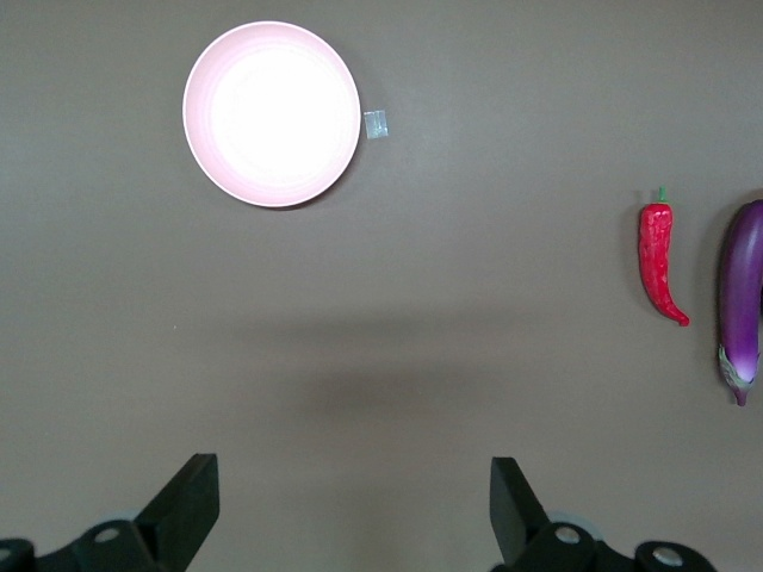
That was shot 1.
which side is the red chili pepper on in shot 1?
Right.
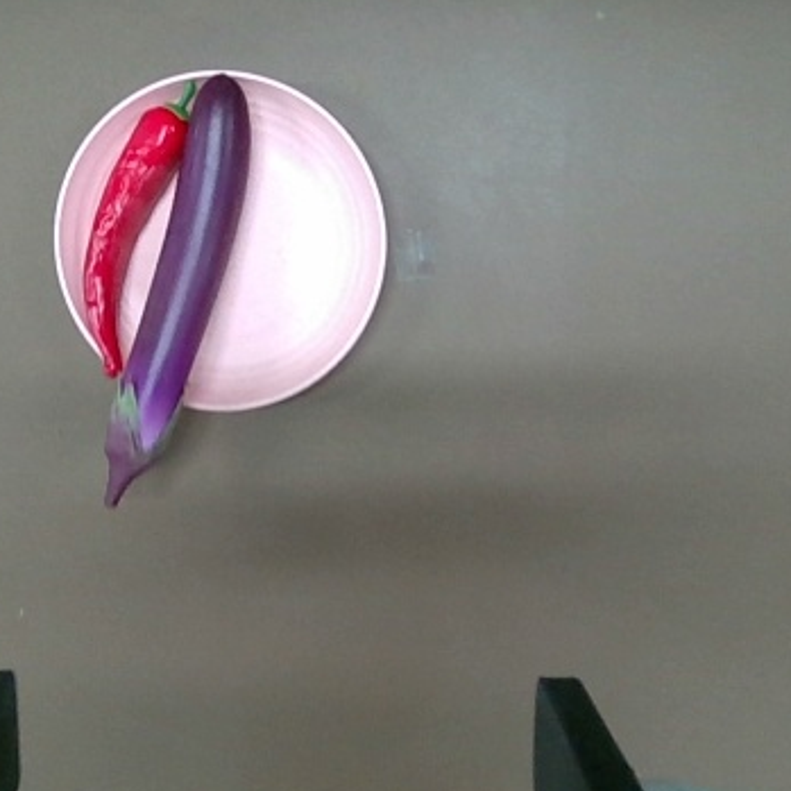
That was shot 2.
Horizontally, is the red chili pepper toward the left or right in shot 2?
Left.
